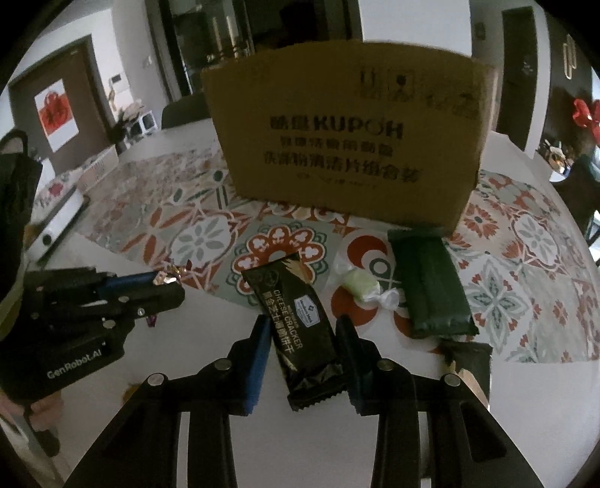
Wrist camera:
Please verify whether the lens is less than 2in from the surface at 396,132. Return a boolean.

False

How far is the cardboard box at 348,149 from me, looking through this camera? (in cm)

15.6

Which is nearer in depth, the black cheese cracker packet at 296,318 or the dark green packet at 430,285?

black cheese cracker packet

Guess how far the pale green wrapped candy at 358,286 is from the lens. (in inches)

5.8

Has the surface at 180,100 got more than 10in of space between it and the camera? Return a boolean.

True

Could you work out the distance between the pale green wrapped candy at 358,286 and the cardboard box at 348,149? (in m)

0.100

